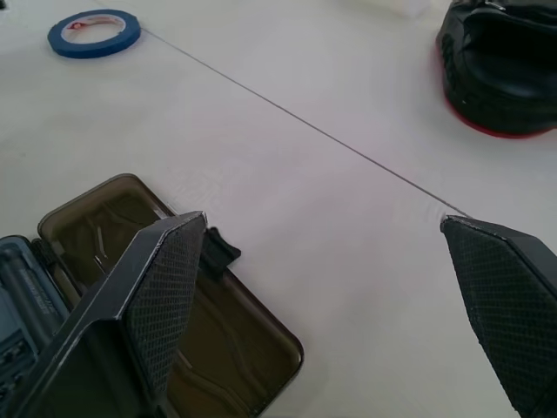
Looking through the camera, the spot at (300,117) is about 35.4 cm away.
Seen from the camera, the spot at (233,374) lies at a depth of 19.4 cm.
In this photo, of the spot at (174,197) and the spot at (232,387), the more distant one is the spot at (174,197).
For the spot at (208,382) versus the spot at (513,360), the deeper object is the spot at (208,382).
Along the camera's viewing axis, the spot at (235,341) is 20.6 cm out.
